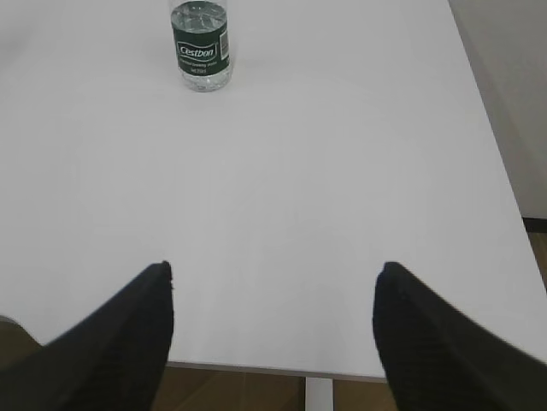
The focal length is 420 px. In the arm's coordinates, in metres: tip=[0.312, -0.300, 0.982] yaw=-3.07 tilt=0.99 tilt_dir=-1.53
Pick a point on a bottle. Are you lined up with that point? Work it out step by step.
Bottle: at (200, 44)
Going straight down, the gripper lands at: (256, 382)
Offset right in the image ~ -0.057 m
Offset up in the image ~ 0.308 m
Image right, in the arm's axes = (cos(yaw), sin(yaw)) = (cos(-3.07), sin(-3.07)) = (-0.997, -0.072)
Image up, in the arm's axes = (-sin(yaw), cos(yaw)) = (0.072, -0.997)
Move = offset right * image right + offset up * image up = -0.057 * (-0.997, -0.072) + 0.308 * (0.072, -0.997) = (0.079, -0.303) m
Goal = tip + move = (0.312, -0.300) + (0.079, -0.303) = (0.391, -0.603) m
Length of the move = sqrt(0.079**2 + (-0.303)**2) = 0.313 m
Lined up (within 0.02 m)? 0.313 >= 0.02, so no
